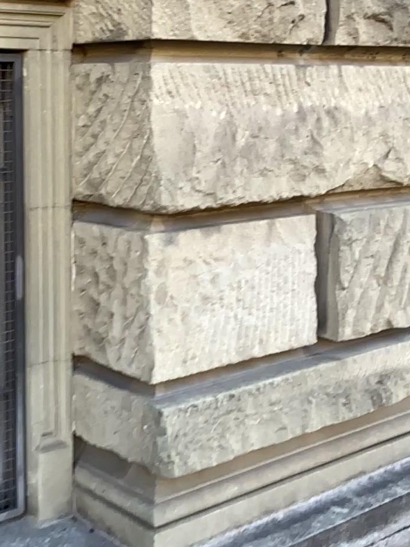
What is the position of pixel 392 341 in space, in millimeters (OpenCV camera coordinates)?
(681, 242, 3526)

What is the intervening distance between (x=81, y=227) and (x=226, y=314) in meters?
0.54

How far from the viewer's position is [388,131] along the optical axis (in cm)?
338

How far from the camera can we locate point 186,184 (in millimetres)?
2747

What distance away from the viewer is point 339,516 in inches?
131

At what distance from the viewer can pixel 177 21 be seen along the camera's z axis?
264 cm

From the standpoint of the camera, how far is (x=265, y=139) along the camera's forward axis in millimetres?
2965

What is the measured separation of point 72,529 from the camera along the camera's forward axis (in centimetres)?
311

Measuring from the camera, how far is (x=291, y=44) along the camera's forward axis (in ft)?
9.65

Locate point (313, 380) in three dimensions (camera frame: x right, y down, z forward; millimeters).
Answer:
(361, 355, 3240)

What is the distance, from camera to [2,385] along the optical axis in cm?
302

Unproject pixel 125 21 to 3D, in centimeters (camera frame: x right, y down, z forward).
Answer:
(-23, -72, 260)

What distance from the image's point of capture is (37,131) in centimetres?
284
